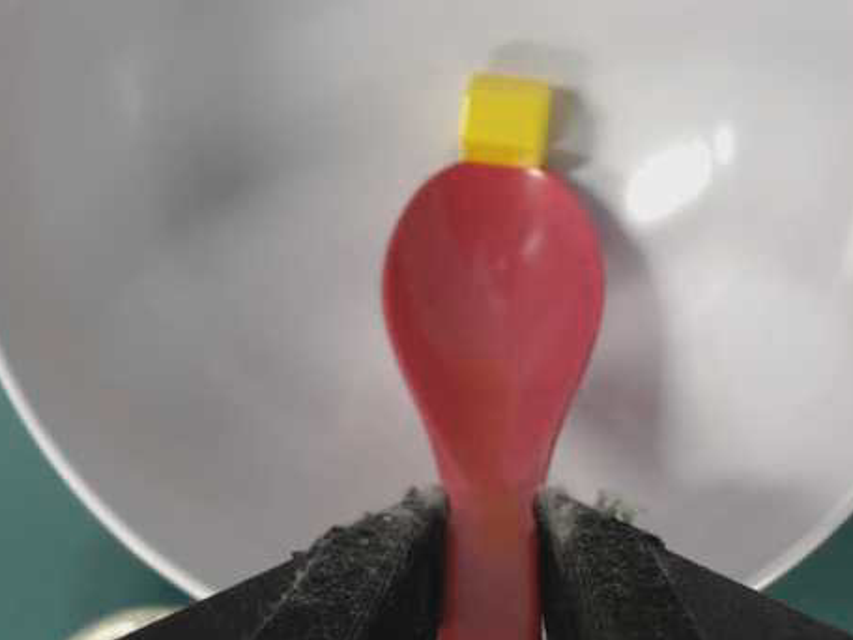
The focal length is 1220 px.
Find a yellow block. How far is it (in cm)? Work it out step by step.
Pixel: (506, 116)
Edge pixels: (460, 116), (549, 125)
Size in pixels = sqrt((549 - 460)^2 + (125 - 116)^2) = 89 px
Real size: about 1.5 cm
Depth = focal length * real size / size in pixels = 1220 * 1.5 / 89 = 20.6 cm
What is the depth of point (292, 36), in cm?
21.4
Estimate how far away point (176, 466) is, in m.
0.197
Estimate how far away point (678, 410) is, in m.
0.216
